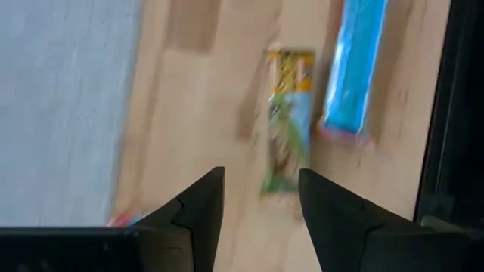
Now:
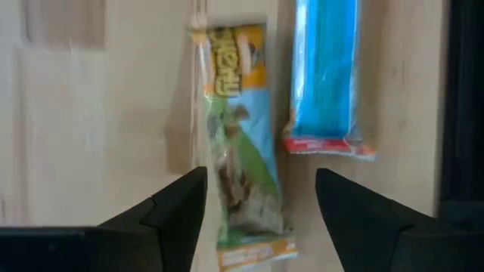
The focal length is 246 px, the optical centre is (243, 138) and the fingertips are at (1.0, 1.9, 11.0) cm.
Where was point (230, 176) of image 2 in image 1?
[277, 145]
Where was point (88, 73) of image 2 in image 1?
[198, 70]
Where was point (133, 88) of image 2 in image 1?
[224, 83]
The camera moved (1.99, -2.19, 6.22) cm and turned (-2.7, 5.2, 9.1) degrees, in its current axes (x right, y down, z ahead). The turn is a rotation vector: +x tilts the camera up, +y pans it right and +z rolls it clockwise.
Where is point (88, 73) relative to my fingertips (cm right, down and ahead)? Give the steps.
Match in image 1: (198, 70)
Lens distortion: small
Corrected for the turn = (198, 70) rotated by (2.7, -5.2, -9.1) degrees = (162, 66)
Disparity in x = 162 − 88 = 74 px
Pixels from centre = 162 − 243 = -81 px
Depth = (focal length × move right − pixels from centre × move ahead) / disparity = (246 × 1.99 − (-81) × 6.22) / 74 = (489.54 − (-503.82)) / 74 = 993.36 / 74 = 13.4 cm
Right of the camera ≈ -8.6 cm
Down from the camera ≈ -3.6 cm
From the fingertips = (right, down, depth) − fingertips = (-8.6, -3.6, 13.4) − (1.0, 1.9, 11.0) = (-9.6, -5.5, 2.4) cm
Between the fingers? no
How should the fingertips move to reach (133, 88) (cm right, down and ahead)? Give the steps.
Match in image 1: (224, 83)
Lens distortion: small
Corrected for the turn = (224, 83) rotated by (2.7, -5.2, -9.1) degrees = (191, 76)
Disparity in x = 191 − 133 = 58 px
Pixels from centre = 191 − 243 = -52 px
Depth = (focal length × move right − pixels from centre × move ahead) / disparity = (246 × 1.99 − (-52) × 6.22) / 58 = (489.54 − (-323.44)) / 58 = 812.98 / 58 = 14.0 cm
Right of the camera = (x − centre x) × depth / focal length = (133 − 243) × 14.0 / 246 = -6.3 cm
Down from the camera = (y − centre y) × depth / focal length = (88 − 138) × 14.0 / 246 = -2.8 cm
From the fingertips = (right, down, depth) − fingertips = (-6.3, -2.8, 14.0) − (1.0, 1.9, 11.0) = (-7.3, -4.7, 3.0) cm
Between the fingers? no
